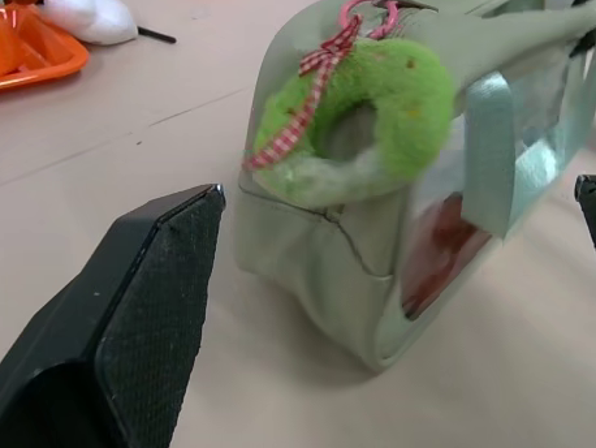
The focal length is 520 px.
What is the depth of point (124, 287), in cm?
6.5
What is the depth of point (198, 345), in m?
0.08
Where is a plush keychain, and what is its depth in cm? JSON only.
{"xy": [398, 76], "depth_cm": 16.9}
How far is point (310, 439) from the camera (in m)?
0.21
